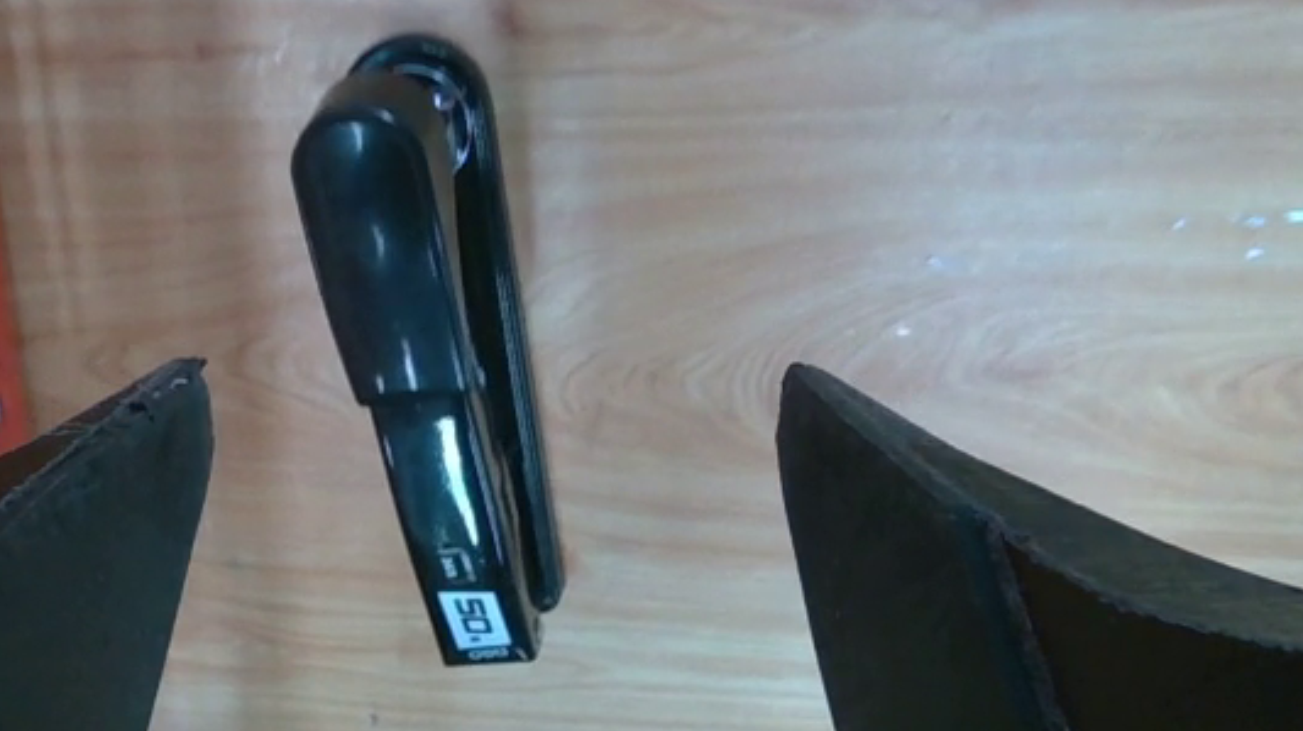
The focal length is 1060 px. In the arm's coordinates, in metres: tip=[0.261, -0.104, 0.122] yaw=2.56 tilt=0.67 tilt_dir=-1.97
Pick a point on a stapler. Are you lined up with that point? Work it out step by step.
Stapler: pixel (424, 345)
Going straight down, the gripper lands at: (557, 222)
Gap right in the picture ≈ -0.022 m
Gap up in the picture ≈ -0.014 m
Picture right, in the arm's axes = (cos(yaw), sin(yaw)) = (cos(2.56), sin(2.56)) = (-0.836, 0.549)
Picture up, in the arm's axes = (-sin(yaw), cos(yaw)) = (-0.549, -0.836)
Move = gap right · picture right + gap up · picture up = -0.022 · (-0.836, 0.549) + (-0.014) · (-0.549, -0.836) = (0.026, 0.000) m
New position = tip + move = (0.261, -0.104) + (0.026, 0.000) = (0.287, -0.104) m
Length of the move = √(0.026² + 0.000²) = 0.026 m
Lined up (within 0.02 m)? 0.026 ≥ 0.02, so no
